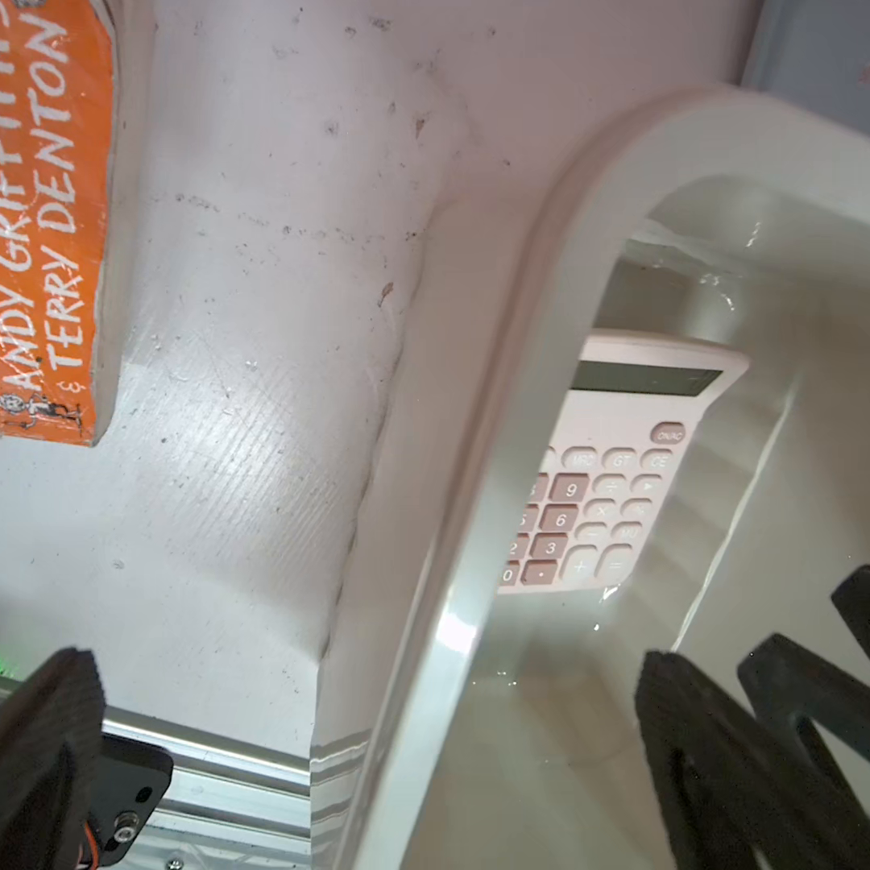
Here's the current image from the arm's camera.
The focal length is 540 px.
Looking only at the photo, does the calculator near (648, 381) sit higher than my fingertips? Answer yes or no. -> Yes
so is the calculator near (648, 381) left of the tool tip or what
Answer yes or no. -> No
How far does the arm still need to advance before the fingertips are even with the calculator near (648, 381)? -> Roughly 147 millimetres
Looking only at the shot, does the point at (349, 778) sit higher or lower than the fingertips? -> Lower
